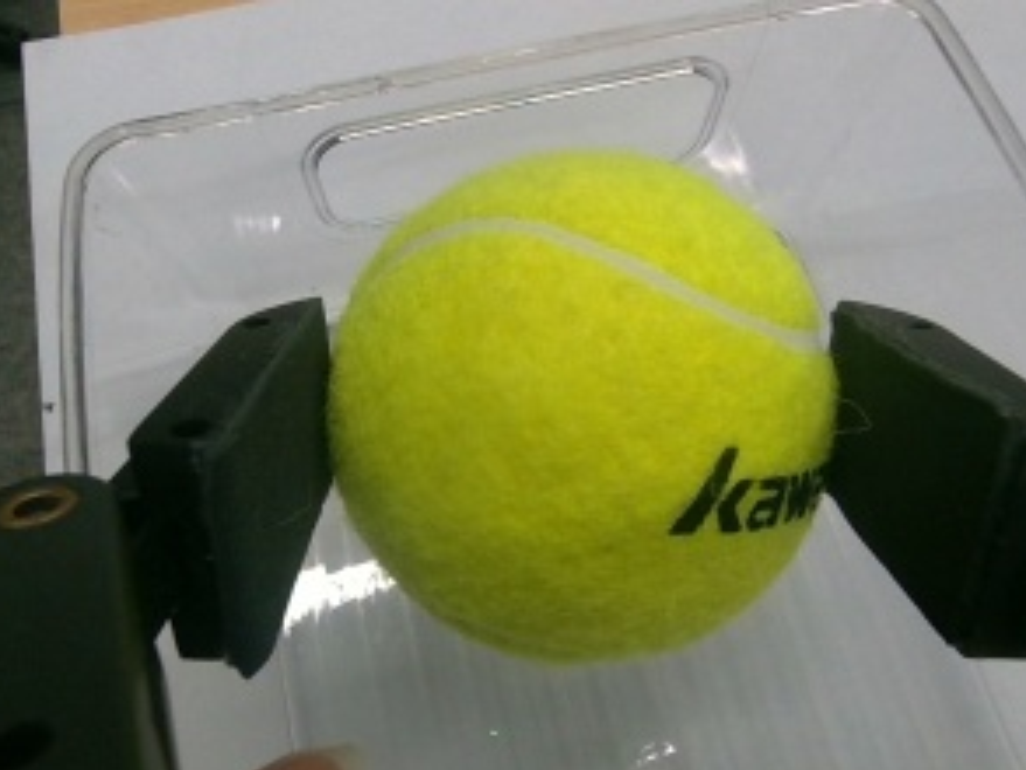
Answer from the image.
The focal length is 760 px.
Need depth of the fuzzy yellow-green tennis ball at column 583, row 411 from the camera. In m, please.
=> 0.066 meters
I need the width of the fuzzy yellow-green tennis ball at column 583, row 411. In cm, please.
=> 5.4 centimeters
